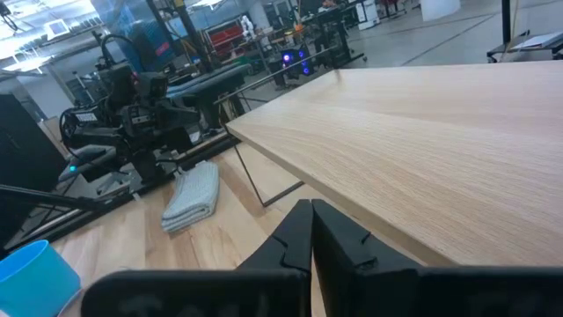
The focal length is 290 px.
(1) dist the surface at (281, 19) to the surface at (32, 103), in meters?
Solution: 4.05 m
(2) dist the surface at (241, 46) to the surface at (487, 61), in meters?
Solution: 3.67 m
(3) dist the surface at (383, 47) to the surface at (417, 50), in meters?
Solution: 0.91 m
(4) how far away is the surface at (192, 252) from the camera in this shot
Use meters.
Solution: 0.42 m
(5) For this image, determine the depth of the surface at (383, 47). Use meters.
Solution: 4.69 m
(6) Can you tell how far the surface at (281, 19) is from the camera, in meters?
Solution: 4.73 m
